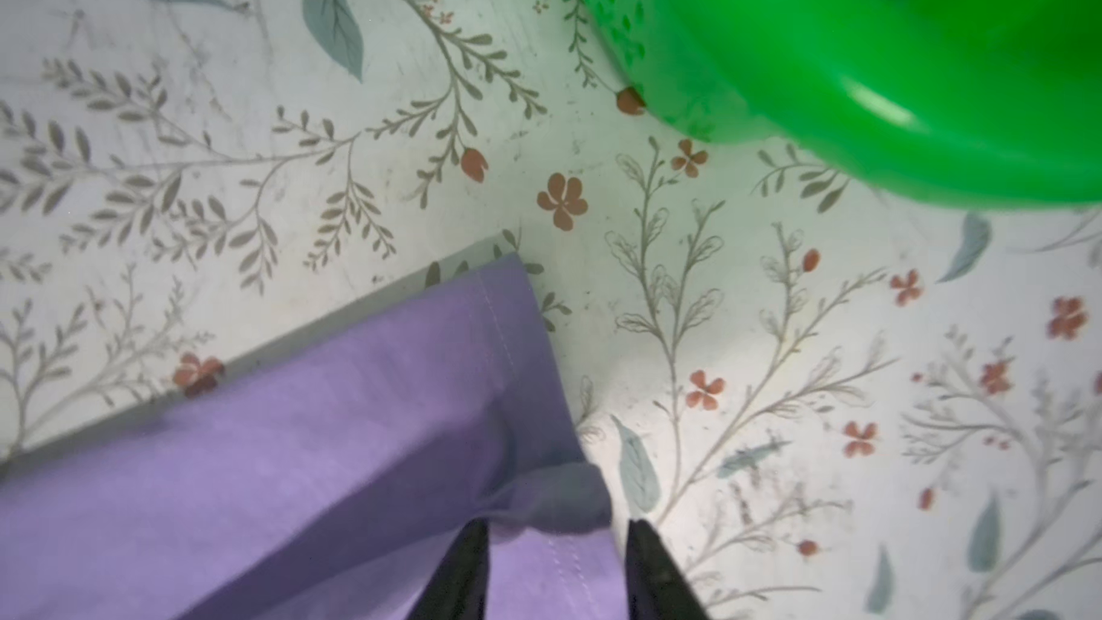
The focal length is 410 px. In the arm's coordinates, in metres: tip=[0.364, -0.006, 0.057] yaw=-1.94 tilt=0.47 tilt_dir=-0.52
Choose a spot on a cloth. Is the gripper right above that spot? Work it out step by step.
Cloth: pixel (231, 544)
Going straight down, the gripper lands at: (544, 465)
Offset right in the picture: about -0.099 m
Offset up in the picture: about -0.019 m
Picture right, in the arm's axes = (cos(yaw), sin(yaw)) = (cos(-1.94), sin(-1.94)) = (-0.361, -0.933)
Picture up, in the arm's axes = (-sin(yaw), cos(yaw)) = (0.933, -0.361)
Move = offset right * picture right + offset up * picture up = -0.099 * (-0.361, -0.933) + (-0.019) * (0.933, -0.361) = (0.018, 0.099) m
Target = tip + move = (0.364, -0.006) + (0.018, 0.099) = (0.382, 0.093) m
Distance to move = sqrt(0.018^2 + 0.099^2) = 0.101 m
Lined up (within 0.02 m)? 0.101 >= 0.02, so no
